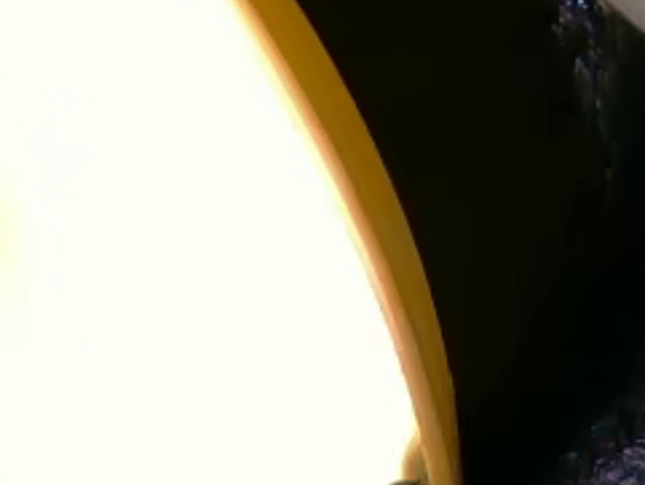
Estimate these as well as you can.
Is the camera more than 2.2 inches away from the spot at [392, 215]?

yes

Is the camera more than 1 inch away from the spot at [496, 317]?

yes

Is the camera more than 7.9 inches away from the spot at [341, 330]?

no

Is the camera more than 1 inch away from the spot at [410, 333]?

yes

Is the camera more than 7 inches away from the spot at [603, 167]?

no

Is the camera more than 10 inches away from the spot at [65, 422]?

no

